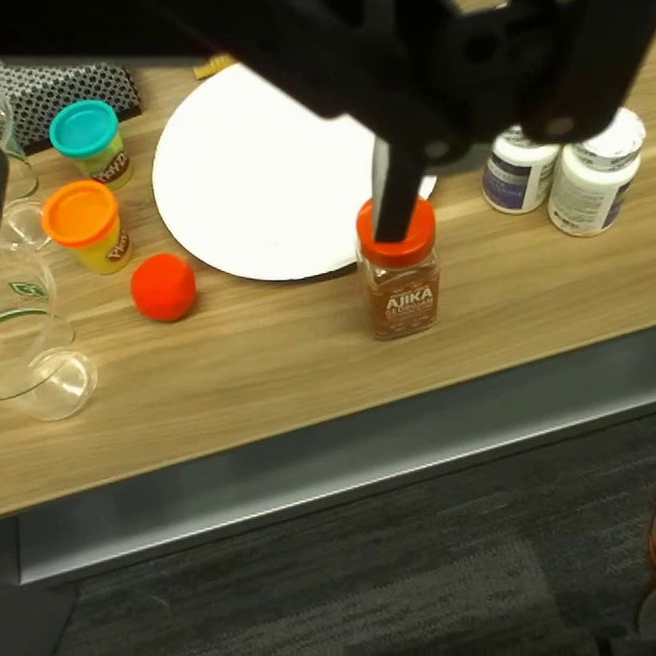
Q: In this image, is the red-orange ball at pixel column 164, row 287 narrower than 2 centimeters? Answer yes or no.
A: No.
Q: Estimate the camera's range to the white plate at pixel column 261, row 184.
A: About 53.0 centimeters from the camera.
